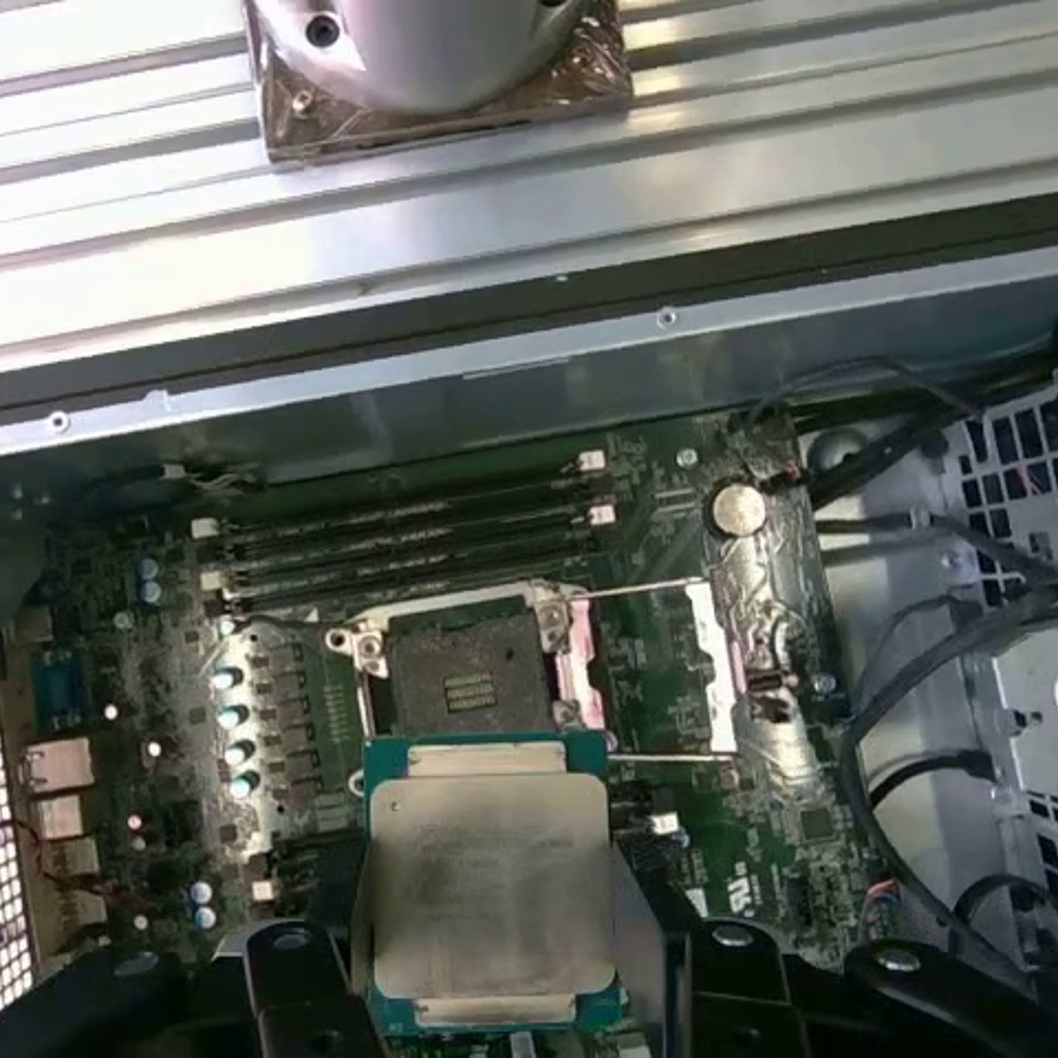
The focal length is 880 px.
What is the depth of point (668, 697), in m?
0.334
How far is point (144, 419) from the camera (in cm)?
19.6
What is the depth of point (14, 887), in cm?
29.2
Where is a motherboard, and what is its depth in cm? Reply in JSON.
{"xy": [252, 721], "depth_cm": 33.5}
